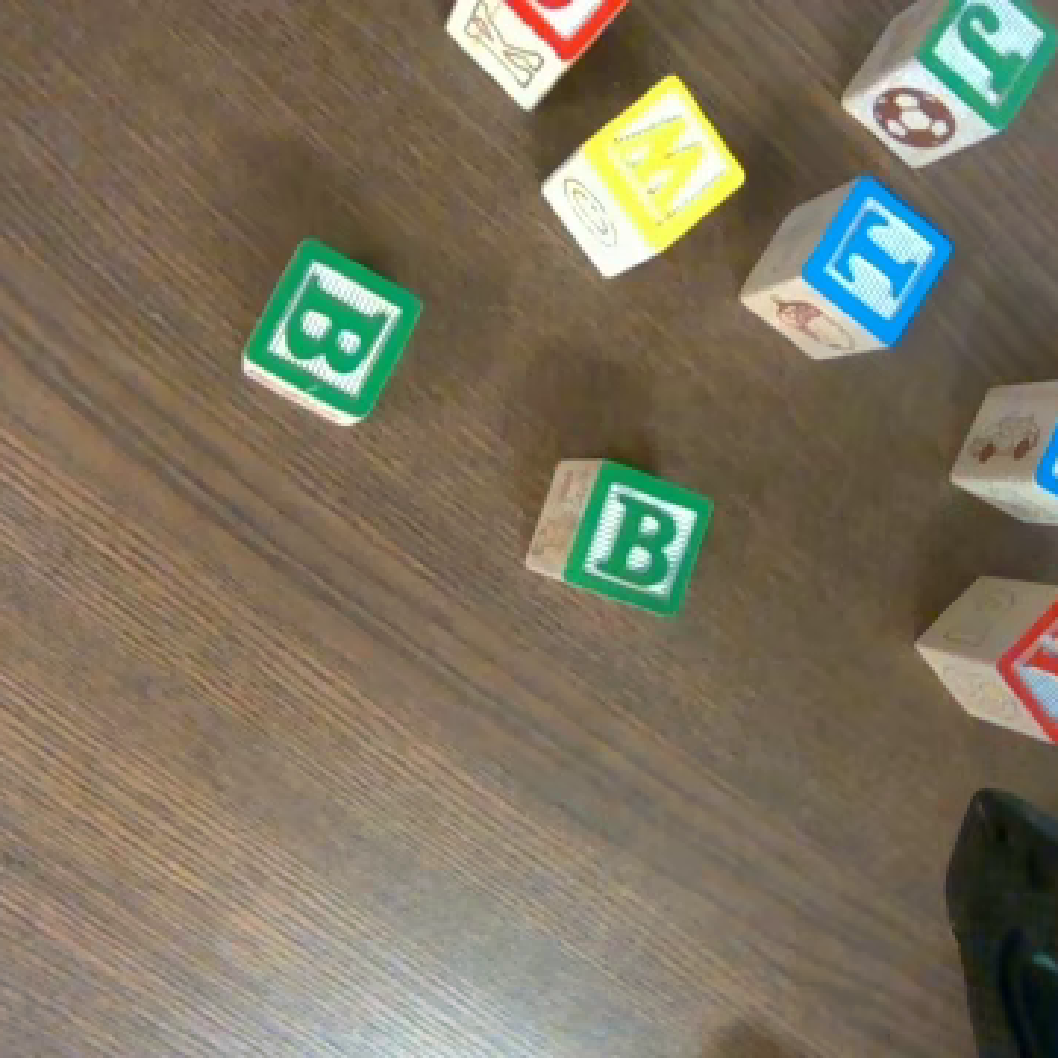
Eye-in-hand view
**Question:** In the camera image, is it false that the blue-lettered cube at (1056,459) isn't on the block at (650,174)'s right?
**Answer:** yes

**Question:** Starting at the blue-lettered cube at (1056,459) in the picture, which horizontal direction leads toward the block at (650,174), left or right?
**Answer:** left

